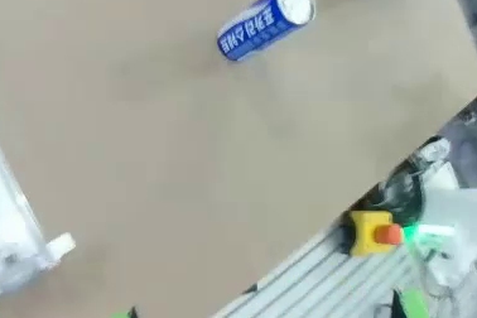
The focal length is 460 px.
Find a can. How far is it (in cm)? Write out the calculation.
Location: (268, 20)
Edge pixels: (252, 2), (277, 39)
Apparent size = √((277 − 252)² + (39 − 2)²) = 45 px
True size ≈ 4.9 cm
Distance = focal length × true size / apparent size = 460 × 4.9 / 45 = 50.1 cm
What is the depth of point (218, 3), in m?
0.56
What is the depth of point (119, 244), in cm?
46.8
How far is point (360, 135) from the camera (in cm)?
67.3
